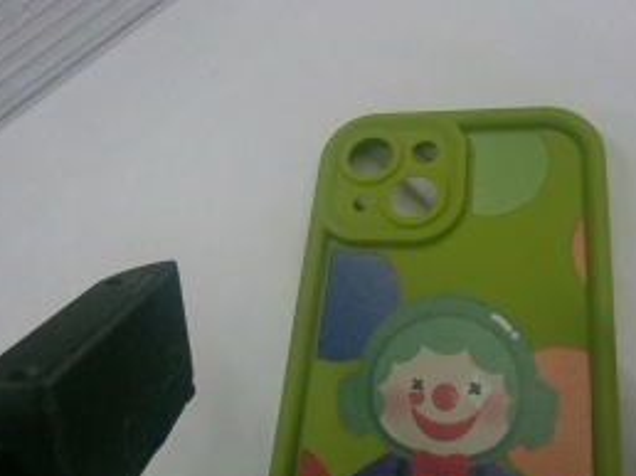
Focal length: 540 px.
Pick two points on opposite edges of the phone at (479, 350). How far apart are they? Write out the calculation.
Real span ≈ 7.6 cm
Edges: (292, 350), (612, 350)
Span in the image = 612 - 292 = 320 px
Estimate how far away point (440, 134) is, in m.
0.15
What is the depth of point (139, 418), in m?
0.08
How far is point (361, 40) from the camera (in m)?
0.18
